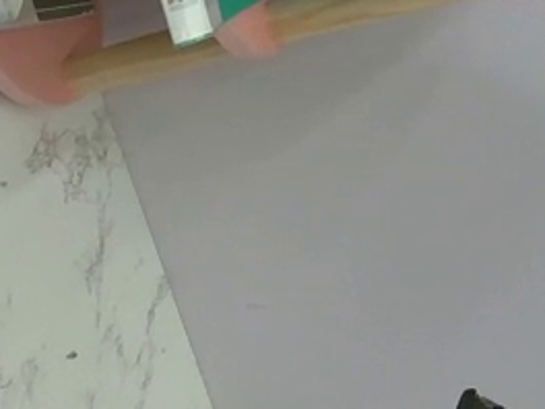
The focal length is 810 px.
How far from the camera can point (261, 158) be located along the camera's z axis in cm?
71.0

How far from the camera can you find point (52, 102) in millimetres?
601

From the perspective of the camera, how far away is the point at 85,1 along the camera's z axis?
646 millimetres

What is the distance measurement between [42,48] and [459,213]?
0.353m

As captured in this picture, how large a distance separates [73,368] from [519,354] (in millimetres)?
384

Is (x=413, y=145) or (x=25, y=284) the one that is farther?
(x=413, y=145)

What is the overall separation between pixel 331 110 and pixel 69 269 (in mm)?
248

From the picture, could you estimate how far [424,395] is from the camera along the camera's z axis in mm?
752

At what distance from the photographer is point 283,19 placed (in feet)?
1.836

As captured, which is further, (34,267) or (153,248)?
(153,248)

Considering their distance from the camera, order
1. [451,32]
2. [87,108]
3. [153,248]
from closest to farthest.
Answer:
[451,32] < [87,108] < [153,248]

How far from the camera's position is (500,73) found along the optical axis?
24.78 inches

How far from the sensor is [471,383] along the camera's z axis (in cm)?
73.2

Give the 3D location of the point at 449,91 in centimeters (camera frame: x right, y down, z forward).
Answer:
(13.5, -8.5, 64.5)

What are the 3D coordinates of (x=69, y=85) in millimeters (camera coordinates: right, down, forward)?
(-154, -88, 616)

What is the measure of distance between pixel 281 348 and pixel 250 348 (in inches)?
1.27

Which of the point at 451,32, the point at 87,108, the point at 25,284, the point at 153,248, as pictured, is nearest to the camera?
the point at 25,284

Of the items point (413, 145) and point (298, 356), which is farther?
point (298, 356)

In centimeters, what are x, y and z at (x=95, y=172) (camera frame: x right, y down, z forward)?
(-15.1, -2.6, 69.1)

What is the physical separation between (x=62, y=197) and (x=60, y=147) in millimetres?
40

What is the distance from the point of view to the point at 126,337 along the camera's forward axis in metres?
0.694

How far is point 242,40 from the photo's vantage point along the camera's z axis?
0.515 meters

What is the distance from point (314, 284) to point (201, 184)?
13.7 cm
